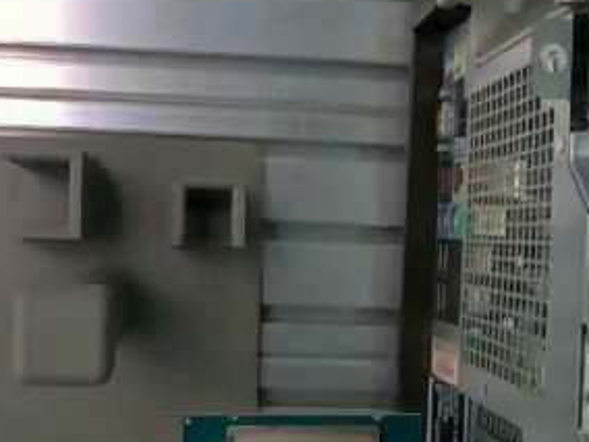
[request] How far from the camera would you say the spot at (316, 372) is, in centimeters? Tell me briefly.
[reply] About 39.9 cm.
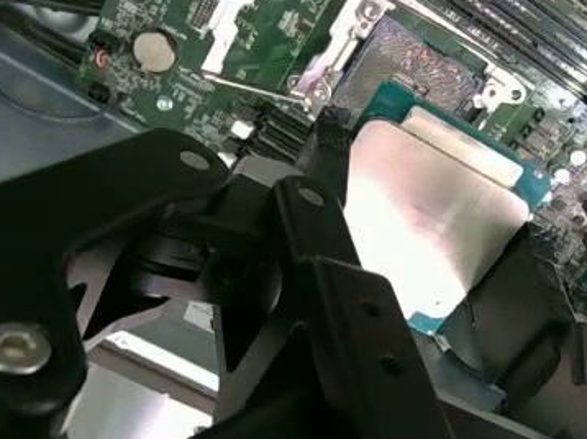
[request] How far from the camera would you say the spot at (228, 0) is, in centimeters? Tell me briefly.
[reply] About 26.8 cm.
